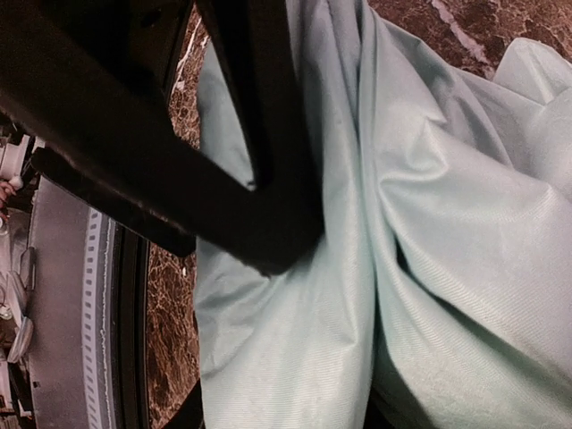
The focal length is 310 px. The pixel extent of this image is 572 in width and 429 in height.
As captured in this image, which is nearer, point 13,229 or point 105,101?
point 105,101

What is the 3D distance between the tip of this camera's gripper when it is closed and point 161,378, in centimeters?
12.3

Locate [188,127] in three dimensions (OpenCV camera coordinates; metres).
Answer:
(-0.061, -0.060, 0.198)

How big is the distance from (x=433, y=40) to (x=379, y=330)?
0.400 feet

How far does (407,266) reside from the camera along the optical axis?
0.066 metres

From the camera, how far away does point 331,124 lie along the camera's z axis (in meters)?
0.069

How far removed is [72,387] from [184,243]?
30.9 centimetres

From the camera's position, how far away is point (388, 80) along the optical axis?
0.076 meters

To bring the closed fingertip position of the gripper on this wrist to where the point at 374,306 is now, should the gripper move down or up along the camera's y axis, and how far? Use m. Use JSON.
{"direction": "up", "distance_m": 0.032}

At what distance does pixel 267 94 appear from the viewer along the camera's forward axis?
0.164 feet

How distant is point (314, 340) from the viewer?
64 mm

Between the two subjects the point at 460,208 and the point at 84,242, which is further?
the point at 84,242

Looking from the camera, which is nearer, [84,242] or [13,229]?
[84,242]

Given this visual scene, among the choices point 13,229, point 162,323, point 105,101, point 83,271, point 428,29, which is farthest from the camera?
point 13,229

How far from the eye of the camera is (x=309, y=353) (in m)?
0.063

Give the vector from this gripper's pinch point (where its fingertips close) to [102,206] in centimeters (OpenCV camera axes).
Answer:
(-6.8, -5.5, 1.2)

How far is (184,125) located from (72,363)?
0.953ft

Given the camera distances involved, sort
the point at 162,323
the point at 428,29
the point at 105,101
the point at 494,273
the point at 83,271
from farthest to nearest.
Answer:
the point at 83,271 → the point at 162,323 → the point at 428,29 → the point at 494,273 → the point at 105,101

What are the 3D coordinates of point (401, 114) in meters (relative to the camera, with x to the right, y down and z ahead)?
(0.032, -0.026, 0.072)

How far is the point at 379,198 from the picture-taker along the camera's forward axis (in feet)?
0.225

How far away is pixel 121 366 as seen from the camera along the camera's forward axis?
203 mm

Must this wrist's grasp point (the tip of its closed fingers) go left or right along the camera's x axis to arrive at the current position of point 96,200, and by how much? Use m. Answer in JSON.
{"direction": "left", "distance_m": 0.070}

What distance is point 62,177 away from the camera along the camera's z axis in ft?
0.319

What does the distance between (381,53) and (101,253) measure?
10.27 inches

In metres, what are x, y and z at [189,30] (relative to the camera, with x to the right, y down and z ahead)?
(-0.079, -0.166, 0.235)

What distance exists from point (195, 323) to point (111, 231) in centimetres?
12.9

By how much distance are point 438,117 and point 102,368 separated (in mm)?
294
